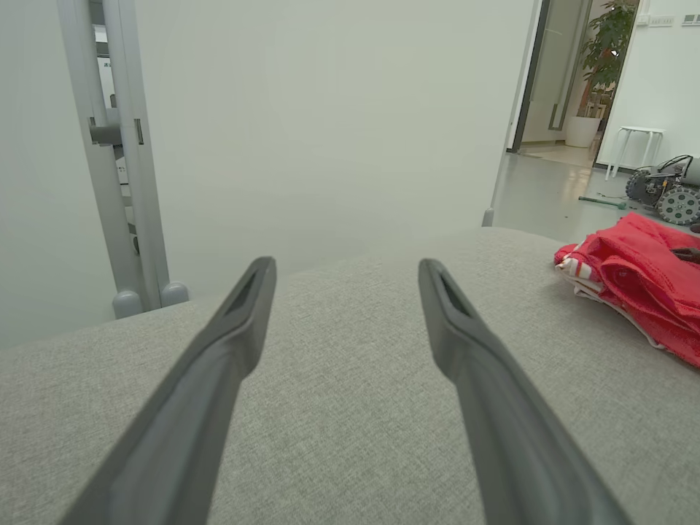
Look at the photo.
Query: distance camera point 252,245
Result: 66.5 centimetres
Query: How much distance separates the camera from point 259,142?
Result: 60.0 centimetres
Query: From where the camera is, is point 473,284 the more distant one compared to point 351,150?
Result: Nope
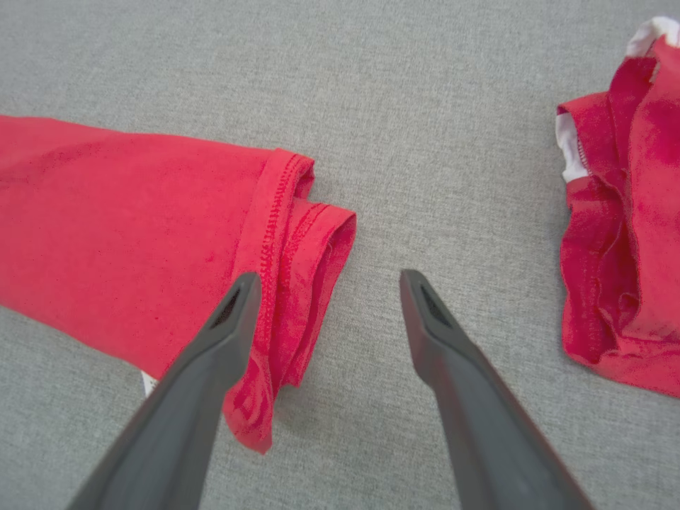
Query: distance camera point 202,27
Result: 25.6 centimetres
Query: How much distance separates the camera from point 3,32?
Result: 28.3 centimetres
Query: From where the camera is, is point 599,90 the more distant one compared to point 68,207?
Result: Yep
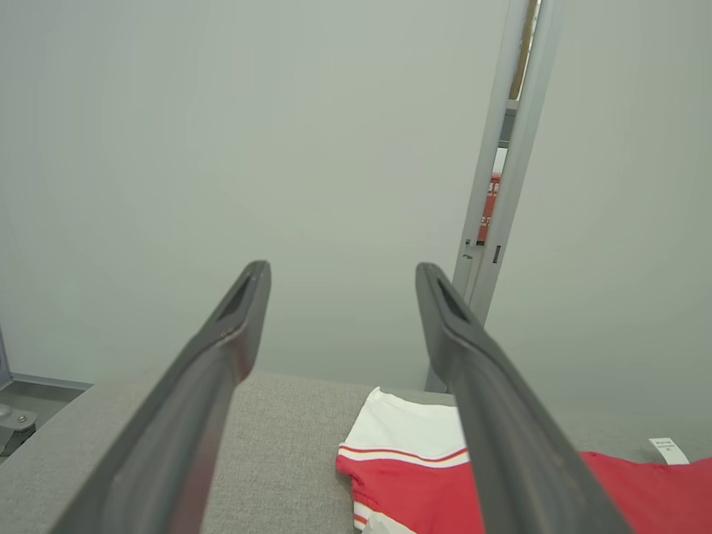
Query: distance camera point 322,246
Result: 70.7 centimetres
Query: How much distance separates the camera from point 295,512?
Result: 29.1 centimetres
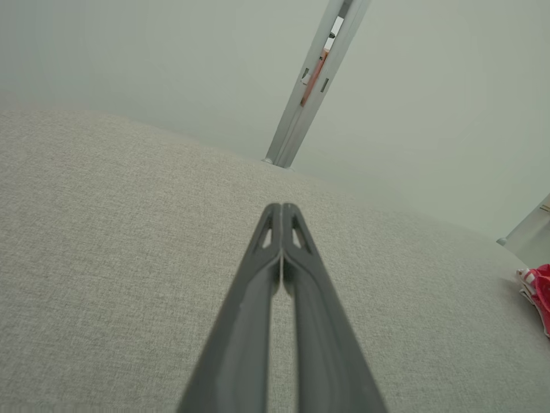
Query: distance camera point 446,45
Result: 67.2 centimetres
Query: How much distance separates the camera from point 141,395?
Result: 16.4 centimetres
